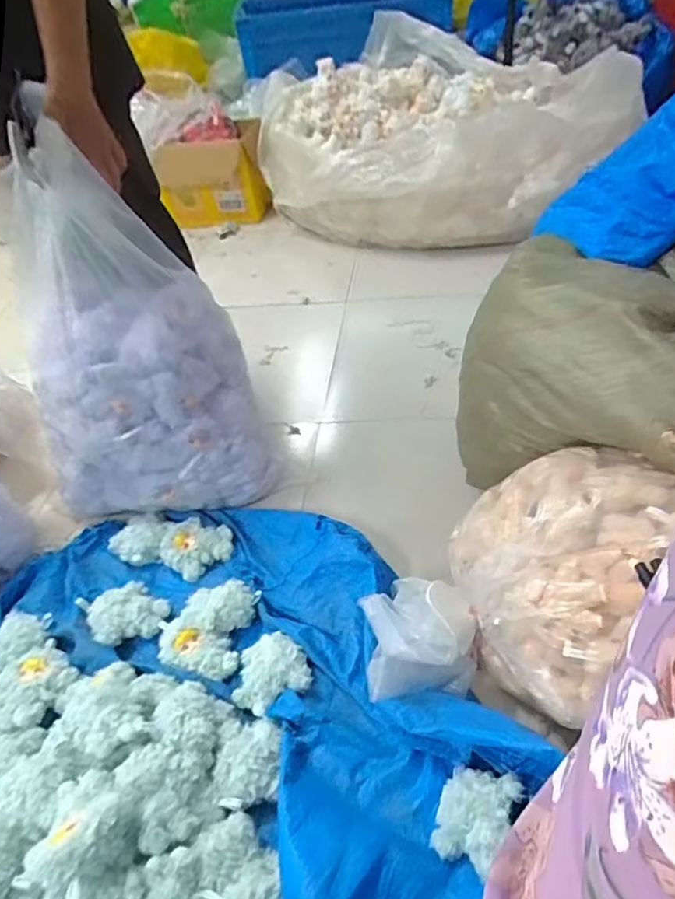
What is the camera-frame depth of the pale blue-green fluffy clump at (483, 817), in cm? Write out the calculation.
Edge pixels: (492, 772), (450, 861)
Actual size parallel to the image plane ≈ 13.1 cm
Size in the image = √((492 - 450)² + (861 - 772)²) = 98 px
Focal length ≈ 570 px
Distance = focal length · actual size / size in the image = 570 · 13.1 / 98 = 76.2 cm
